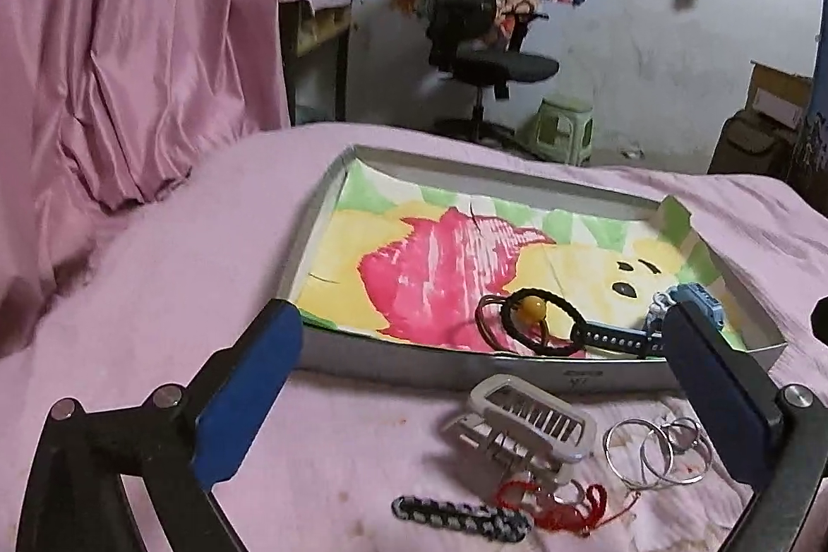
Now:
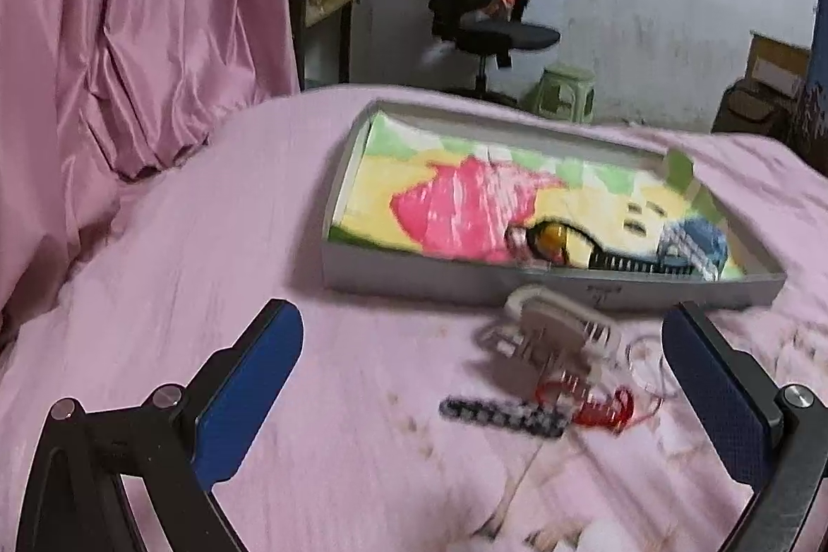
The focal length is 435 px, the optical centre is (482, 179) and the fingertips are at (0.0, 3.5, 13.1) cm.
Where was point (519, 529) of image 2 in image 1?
out of view
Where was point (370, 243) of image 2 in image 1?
[327, 327]
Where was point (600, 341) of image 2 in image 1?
[572, 438]
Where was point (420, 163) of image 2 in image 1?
[395, 218]
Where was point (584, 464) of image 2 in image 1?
out of view
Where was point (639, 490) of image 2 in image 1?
out of view
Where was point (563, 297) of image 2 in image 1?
[535, 387]
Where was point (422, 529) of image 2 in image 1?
out of view
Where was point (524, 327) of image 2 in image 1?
[489, 420]
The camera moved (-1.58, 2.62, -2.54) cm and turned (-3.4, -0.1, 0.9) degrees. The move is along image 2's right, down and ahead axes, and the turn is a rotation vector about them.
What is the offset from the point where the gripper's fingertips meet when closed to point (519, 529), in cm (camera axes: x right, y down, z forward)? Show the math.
In image 1: out of view, so can't triangulate
Depth by eye ≈ 11.6 cm
Right of the camera ≈ 1.3 cm
Down from the camera ≈ 12.3 cm
Offset = (right, down, depth) - fingertips = (1.3, 12.3, 11.6) - (0.0, 3.5, 13.1) = (1.3, 8.8, -1.5) cm
Between the fingers? no
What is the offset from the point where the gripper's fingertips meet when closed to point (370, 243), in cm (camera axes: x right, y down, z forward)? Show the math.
In image 1: (327, 327)
Lens distortion: too large to triangulate
Depth by eye ≈ 21.6 cm
Right of the camera = (x - centre x) * depth / focal length = (370 - 482) * 21.6 / 435 = -5.6 cm
Down from the camera = (y - centre y) * depth / focal length = (243 - 179) * 21.6 / 435 = 3.2 cm
Offset = (right, down, depth) - fingertips = (-5.6, 3.2, 21.6) - (0.0, 3.5, 13.1) = (-5.6, -0.3, 8.5) cm
Between the fingers? no
